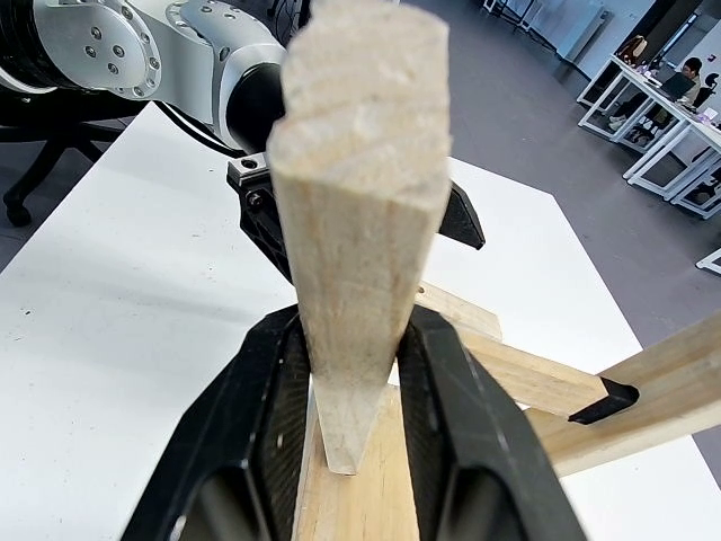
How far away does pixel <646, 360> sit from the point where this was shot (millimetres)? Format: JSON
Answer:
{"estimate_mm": 151}
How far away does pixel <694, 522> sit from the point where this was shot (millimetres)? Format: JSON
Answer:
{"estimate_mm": 306}
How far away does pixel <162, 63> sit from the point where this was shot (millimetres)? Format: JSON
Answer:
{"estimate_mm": 196}
